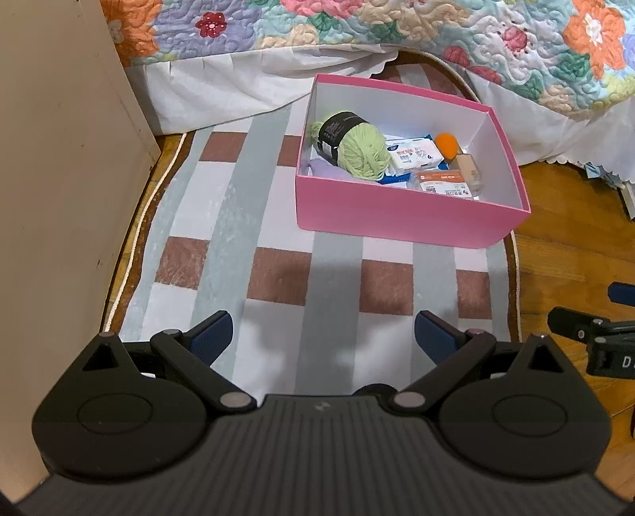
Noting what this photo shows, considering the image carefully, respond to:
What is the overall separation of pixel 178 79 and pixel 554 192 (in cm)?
73.0

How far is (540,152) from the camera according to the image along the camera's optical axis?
41.0 cm

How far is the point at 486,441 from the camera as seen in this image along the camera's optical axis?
42 millimetres

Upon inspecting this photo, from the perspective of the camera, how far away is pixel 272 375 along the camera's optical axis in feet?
0.995

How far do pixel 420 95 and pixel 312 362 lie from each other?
395 mm

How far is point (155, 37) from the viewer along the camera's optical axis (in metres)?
0.303

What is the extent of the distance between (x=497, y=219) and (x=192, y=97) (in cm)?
48.2

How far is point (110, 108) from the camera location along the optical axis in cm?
28.0

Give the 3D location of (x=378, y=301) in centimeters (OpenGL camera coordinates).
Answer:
(6.9, -6.7, -34.8)

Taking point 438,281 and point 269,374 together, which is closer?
point 269,374

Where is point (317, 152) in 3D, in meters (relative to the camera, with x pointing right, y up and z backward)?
(-0.005, 0.140, -0.432)

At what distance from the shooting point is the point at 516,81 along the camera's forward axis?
327 mm

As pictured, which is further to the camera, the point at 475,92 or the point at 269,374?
the point at 475,92

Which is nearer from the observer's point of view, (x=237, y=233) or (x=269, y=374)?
(x=269, y=374)

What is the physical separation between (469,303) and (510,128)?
0.309m

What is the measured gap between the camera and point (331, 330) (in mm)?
330

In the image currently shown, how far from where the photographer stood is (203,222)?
0.381m
